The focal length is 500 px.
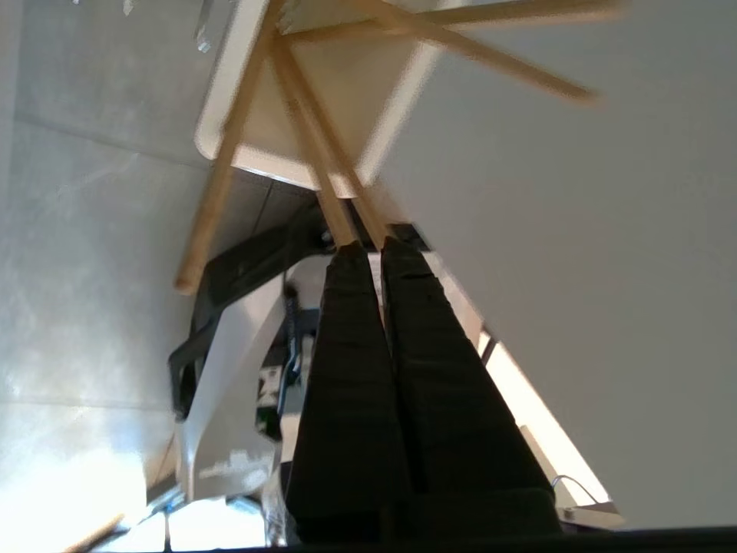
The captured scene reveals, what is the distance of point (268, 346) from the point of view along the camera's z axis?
746 mm

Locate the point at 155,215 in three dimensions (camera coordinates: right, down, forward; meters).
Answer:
(-0.358, -0.102, 0.814)

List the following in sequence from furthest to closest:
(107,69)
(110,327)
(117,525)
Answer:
(117,525)
(110,327)
(107,69)

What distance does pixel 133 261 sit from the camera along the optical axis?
33.63 inches

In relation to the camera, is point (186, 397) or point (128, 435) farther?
point (128, 435)

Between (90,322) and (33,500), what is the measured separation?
614 millimetres

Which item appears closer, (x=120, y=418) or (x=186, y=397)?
(x=186, y=397)

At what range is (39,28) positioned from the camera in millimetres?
599

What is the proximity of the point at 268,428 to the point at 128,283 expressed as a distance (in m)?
0.365

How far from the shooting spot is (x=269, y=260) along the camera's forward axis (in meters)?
0.689

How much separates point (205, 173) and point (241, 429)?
1.447ft

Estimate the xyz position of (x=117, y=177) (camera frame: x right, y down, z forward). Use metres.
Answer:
(-0.391, -0.153, 0.751)

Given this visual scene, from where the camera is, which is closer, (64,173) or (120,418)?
(64,173)

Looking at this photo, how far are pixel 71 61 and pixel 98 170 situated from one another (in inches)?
6.28

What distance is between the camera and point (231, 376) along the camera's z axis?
0.763 meters

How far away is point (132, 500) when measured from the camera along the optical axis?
50.92 inches

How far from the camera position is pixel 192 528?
1.464 m

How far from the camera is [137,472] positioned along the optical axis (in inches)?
48.12

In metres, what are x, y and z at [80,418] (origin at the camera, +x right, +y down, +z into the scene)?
(-0.633, 0.313, 1.049)

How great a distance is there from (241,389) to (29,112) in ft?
1.650

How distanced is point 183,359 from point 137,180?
0.291 m

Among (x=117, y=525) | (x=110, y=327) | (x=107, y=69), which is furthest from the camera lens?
(x=117, y=525)

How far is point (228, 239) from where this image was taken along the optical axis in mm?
891
